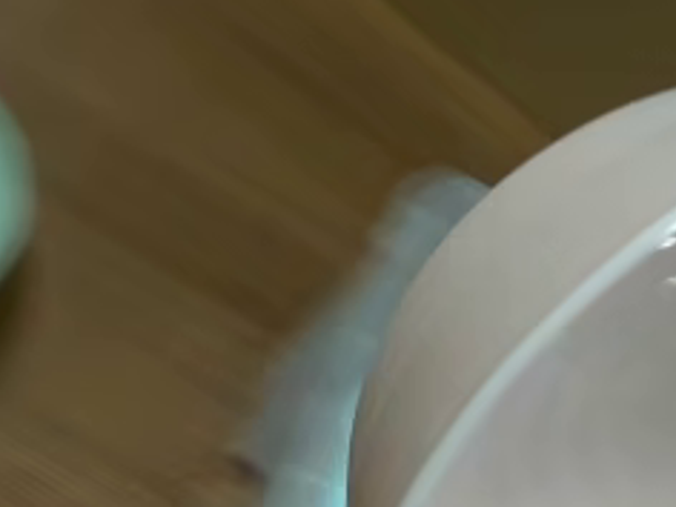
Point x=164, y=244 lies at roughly 42.2 cm from the camera.
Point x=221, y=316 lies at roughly 42.2 cm from the camera.
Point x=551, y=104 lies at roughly 57.6 cm from the camera.
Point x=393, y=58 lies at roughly 54.6 cm from the camera.
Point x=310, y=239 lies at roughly 46.4 cm from the camera.
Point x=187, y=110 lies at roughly 45.8 cm from the camera.
